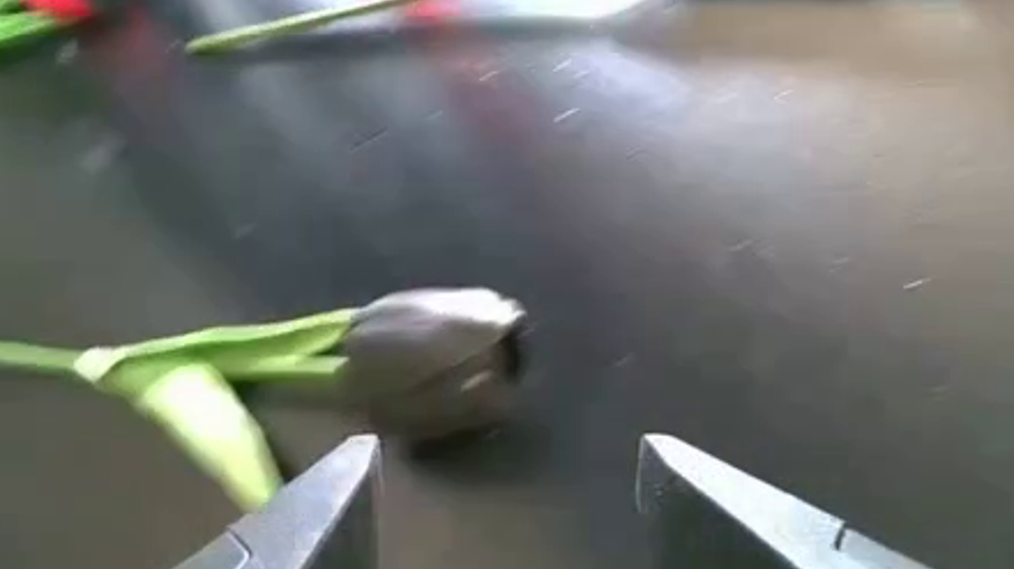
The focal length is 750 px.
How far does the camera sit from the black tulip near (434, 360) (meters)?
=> 0.166 m
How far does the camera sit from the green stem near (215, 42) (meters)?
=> 0.340 m
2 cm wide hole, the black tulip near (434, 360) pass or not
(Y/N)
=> N
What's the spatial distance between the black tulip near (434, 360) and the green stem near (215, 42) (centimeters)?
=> 24.7 cm
